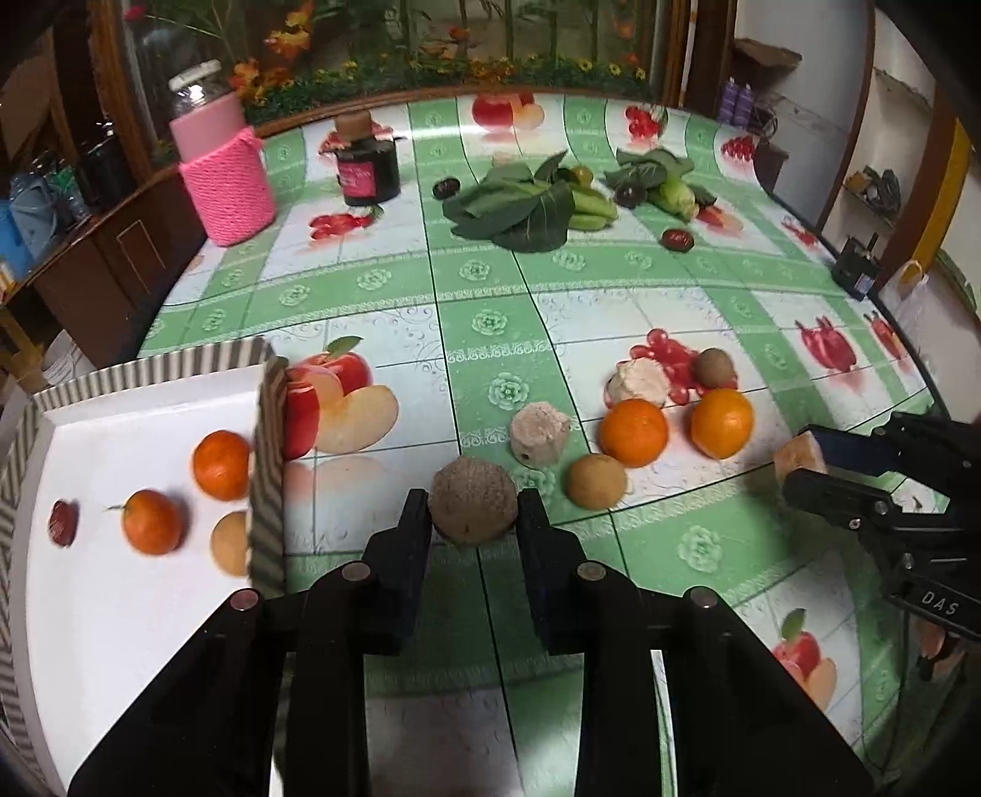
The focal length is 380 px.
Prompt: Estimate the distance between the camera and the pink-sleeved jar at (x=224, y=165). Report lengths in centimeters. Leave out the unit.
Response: 22.1

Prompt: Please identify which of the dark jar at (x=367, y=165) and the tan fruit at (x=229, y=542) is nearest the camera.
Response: tan fruit

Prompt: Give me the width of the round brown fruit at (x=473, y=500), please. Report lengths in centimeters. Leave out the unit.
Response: 2.6

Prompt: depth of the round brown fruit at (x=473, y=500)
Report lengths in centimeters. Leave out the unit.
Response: 10.8

